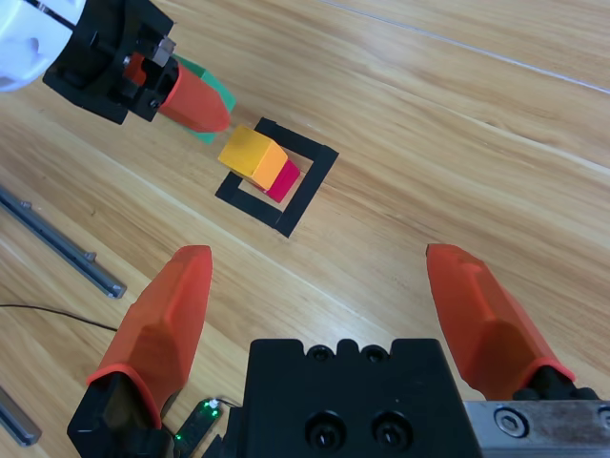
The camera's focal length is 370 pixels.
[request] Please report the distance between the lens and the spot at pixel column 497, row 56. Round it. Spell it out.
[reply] Thirty-six centimetres.
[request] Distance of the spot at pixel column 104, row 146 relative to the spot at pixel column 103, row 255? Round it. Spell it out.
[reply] Fourteen centimetres.
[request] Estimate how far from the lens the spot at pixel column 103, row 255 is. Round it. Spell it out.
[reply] Forty-four centimetres.
